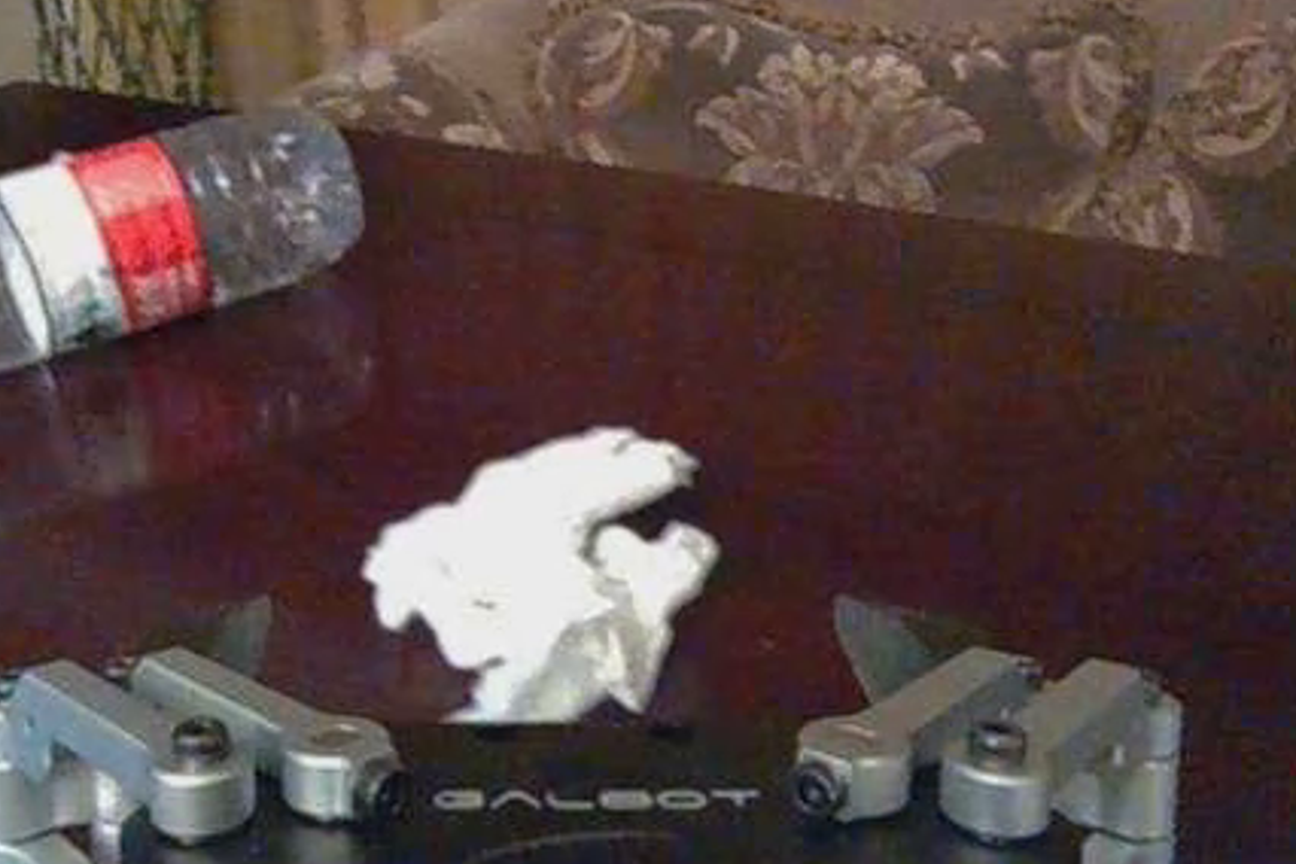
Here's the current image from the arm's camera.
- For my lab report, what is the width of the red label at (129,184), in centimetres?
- around 2.9 cm
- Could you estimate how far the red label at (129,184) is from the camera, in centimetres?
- around 38.6 cm
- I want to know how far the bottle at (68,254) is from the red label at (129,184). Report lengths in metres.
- around 0.030 m
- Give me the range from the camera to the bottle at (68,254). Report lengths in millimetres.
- around 376 mm
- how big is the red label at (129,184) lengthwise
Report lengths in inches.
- around 2.3 in
